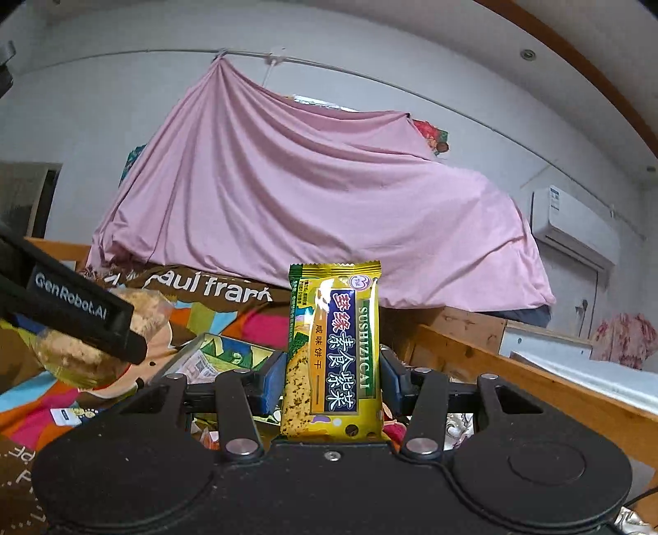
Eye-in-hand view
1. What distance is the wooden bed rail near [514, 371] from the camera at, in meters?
0.441 m
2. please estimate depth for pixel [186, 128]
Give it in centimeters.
104.1 cm
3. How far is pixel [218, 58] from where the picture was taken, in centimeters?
109.6 cm
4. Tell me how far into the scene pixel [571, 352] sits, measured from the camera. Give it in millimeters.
586 mm
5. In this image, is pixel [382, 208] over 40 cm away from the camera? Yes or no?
yes
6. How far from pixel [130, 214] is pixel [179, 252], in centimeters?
23.9 cm
